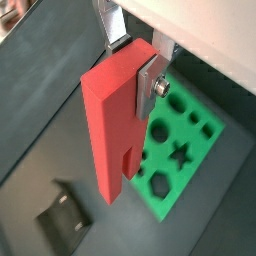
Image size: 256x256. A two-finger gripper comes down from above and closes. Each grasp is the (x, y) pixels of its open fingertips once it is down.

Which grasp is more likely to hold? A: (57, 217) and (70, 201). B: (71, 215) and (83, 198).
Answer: B

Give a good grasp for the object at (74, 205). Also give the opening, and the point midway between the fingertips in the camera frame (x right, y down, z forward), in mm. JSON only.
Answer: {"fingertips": [[67, 205], [83, 196]], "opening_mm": 48, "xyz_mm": [-136, 149, 420]}

